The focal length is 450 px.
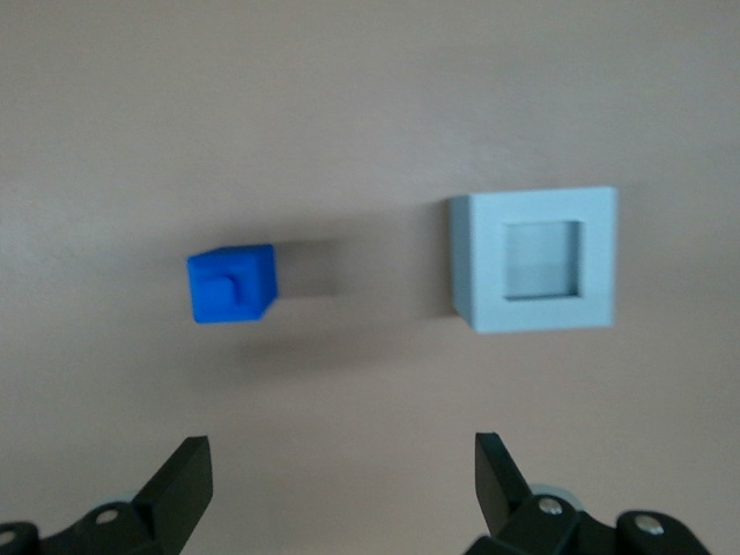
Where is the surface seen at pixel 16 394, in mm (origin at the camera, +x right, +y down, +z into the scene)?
(-305, 99, 375)

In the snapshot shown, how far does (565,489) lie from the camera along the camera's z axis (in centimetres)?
39.0

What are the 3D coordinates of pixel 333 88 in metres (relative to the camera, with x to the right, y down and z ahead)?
(-0.032, -0.144, 0.337)

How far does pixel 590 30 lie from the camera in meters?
0.331

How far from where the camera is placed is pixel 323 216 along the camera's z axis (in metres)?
0.353

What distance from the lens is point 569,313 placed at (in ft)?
0.940

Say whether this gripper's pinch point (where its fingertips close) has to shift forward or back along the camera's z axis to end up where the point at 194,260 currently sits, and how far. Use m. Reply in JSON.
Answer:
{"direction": "forward", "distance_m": 0.138}

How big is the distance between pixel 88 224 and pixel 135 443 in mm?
189

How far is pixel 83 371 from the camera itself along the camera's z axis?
1.223 feet

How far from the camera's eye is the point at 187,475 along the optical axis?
0.123 meters

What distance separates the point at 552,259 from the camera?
28.9 cm

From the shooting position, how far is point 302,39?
0.331 m

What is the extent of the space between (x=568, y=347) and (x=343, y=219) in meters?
0.214

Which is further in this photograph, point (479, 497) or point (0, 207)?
point (0, 207)

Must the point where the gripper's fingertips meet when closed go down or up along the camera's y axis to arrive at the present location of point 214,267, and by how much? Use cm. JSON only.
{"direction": "up", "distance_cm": 6.0}

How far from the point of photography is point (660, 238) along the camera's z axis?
0.356 metres

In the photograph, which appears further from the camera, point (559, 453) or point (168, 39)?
point (559, 453)

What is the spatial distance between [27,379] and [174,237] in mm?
179

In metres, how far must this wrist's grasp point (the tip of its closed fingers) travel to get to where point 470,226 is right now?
0.173

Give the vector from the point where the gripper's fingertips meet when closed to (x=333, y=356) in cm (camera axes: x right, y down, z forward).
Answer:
(-2.5, 1.2, 21.6)

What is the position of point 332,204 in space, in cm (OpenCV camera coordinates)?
(-3.4, -5.8, 35.1)

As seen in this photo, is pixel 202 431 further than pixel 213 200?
Yes

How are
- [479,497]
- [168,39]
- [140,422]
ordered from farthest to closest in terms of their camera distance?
[140,422] > [168,39] > [479,497]

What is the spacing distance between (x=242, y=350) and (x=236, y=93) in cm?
20.4

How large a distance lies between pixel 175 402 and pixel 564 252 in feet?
1.082

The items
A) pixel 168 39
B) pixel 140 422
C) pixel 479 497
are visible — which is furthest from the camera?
pixel 140 422

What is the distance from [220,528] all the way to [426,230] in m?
0.320
